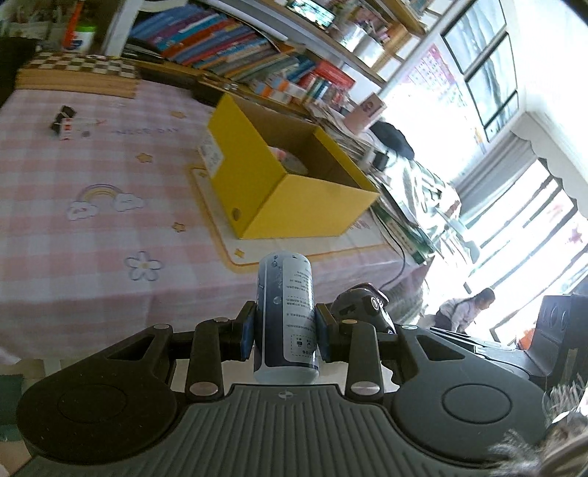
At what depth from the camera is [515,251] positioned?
292.7 centimetres

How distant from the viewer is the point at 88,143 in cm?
31.0

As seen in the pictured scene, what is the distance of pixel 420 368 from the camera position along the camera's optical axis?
0.06 meters

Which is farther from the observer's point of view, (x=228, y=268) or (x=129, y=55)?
(x=129, y=55)

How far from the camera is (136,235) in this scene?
0.28m

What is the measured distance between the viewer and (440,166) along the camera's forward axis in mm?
2389

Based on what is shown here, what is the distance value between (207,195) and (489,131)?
130.71 inches

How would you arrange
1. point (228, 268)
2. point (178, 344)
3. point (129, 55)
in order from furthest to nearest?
point (129, 55), point (228, 268), point (178, 344)

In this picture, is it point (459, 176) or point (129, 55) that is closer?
point (129, 55)

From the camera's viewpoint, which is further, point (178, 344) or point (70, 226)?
point (70, 226)

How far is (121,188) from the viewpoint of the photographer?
0.30m

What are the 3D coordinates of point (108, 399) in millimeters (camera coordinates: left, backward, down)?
(42, -49, 38)

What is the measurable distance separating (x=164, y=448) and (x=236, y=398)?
2.2 centimetres

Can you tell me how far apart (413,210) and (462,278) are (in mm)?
1462

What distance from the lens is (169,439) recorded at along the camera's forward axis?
42 millimetres

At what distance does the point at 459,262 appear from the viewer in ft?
8.00

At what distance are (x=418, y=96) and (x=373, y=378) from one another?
1.90m

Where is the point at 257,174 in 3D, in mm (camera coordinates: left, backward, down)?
(32, -329, -86)

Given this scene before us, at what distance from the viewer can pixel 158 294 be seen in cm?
25.1

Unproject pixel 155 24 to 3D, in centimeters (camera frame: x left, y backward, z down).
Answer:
(33.5, -48.4, -57.4)

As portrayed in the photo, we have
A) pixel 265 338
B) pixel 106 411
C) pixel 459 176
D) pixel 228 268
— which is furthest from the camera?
pixel 459 176

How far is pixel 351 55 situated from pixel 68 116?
2.753 ft

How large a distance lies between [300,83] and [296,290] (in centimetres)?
93.3
